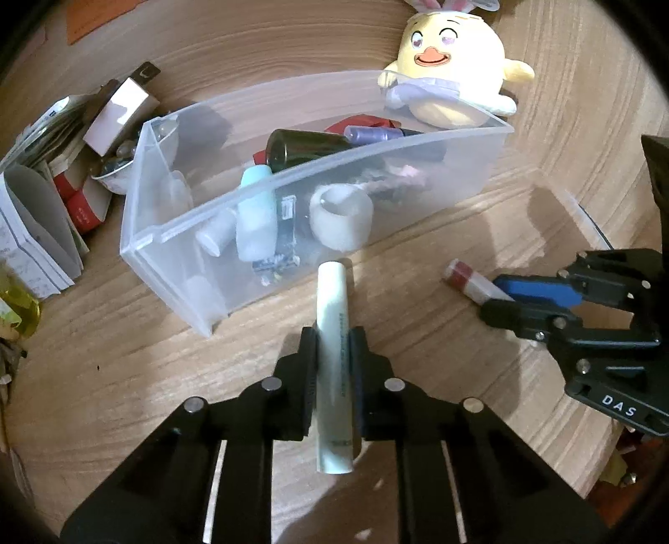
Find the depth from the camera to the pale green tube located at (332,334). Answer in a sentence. In this image, the depth of the pale green tube located at (332,334) is roughly 11.5 centimetres.
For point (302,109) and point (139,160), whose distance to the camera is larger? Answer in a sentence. As for point (302,109) and point (139,160), the farther away is point (302,109).
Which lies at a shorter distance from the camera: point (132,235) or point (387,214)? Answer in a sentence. Between point (132,235) and point (387,214), the one closer to the camera is point (132,235).
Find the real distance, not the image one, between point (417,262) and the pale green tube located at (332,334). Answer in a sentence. The 3D distance between point (417,262) and the pale green tube located at (332,334) comes to 7.8 centimetres.
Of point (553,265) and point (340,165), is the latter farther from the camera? No.
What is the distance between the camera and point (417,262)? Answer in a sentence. Seen from the camera, point (417,262) lies at a depth of 16.0 centimetres.
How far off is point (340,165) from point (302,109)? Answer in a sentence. Measured in 3D, the distance from point (302,109) to point (340,165) is 17.0 centimetres.
